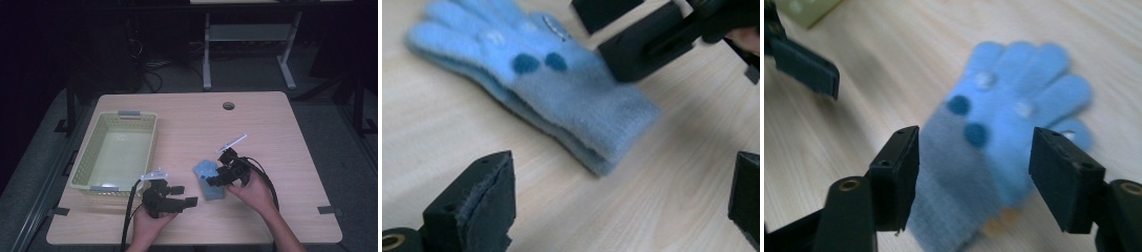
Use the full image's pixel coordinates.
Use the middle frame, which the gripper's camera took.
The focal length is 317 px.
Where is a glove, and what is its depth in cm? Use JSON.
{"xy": [536, 79], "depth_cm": 15.9}
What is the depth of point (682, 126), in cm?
25.0
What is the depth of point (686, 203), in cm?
20.2
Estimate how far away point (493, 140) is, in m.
0.152
